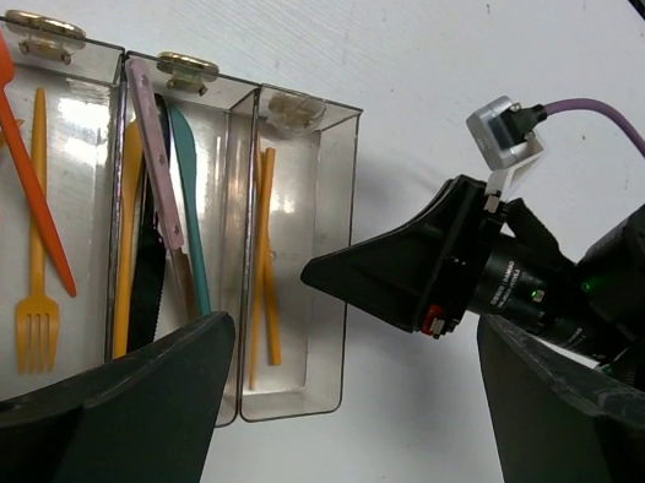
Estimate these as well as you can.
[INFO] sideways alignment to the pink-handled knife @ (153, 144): 0.127 m to the left.
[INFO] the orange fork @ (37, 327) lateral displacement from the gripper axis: 0.208 m to the left.
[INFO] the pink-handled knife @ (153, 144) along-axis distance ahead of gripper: 0.159 m.
